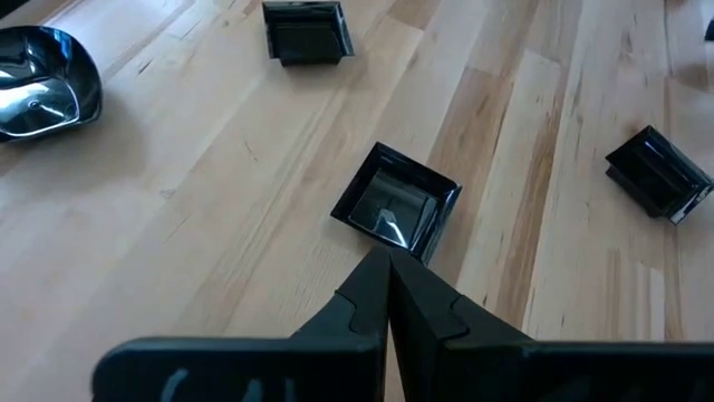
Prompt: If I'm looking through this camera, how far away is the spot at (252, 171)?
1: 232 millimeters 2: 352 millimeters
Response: 1

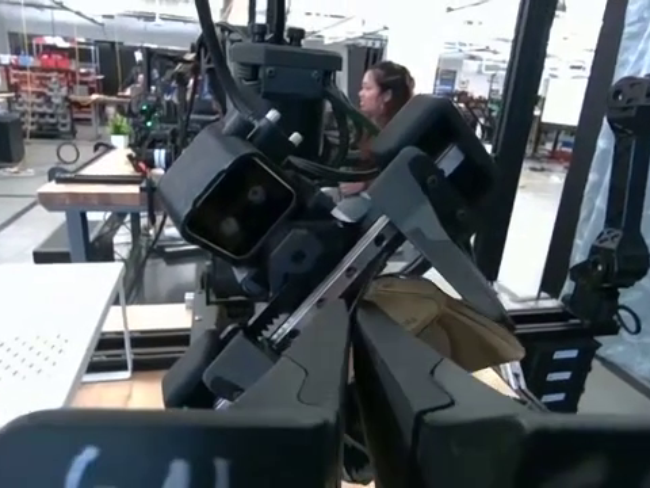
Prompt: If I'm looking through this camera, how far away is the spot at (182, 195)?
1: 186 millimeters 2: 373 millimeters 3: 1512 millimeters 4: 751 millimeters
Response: 1

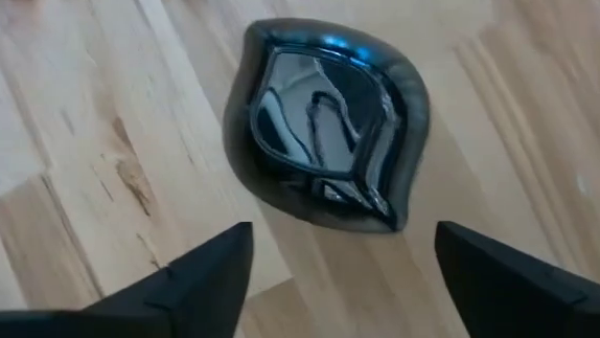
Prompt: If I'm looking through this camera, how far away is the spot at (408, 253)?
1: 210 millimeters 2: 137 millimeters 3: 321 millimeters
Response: 2

